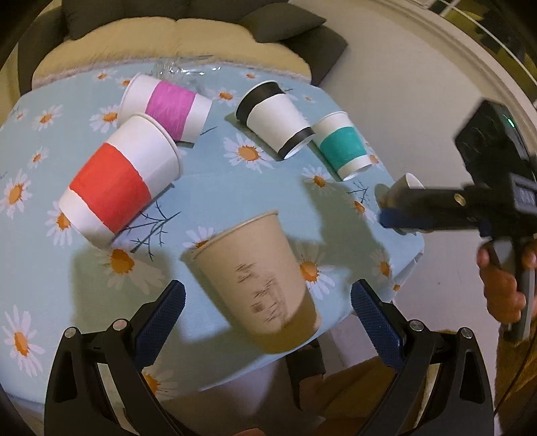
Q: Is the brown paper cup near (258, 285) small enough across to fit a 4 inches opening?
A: yes
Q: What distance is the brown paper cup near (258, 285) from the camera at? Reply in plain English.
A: Estimated at 4.9 inches.
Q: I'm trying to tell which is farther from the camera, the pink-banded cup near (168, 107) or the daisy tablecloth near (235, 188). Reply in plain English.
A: I'd go with the daisy tablecloth.
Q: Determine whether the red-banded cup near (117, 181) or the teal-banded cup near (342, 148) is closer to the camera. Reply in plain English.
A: The red-banded cup is closest.
